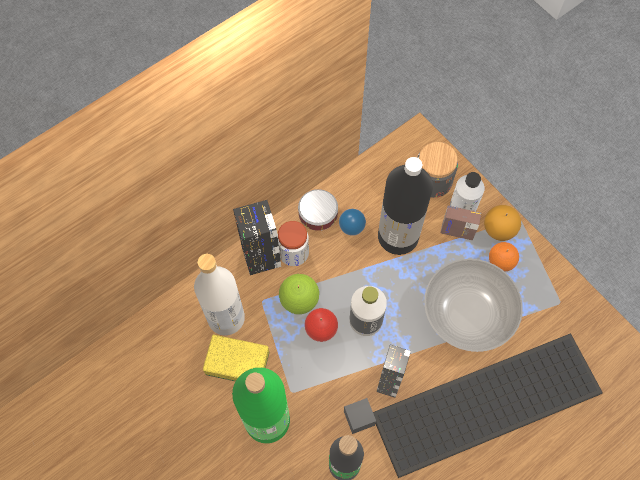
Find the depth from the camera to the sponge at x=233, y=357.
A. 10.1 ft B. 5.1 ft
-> B.
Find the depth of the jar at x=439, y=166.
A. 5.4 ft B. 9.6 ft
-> A.
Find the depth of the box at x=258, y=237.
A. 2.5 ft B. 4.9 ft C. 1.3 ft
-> B.
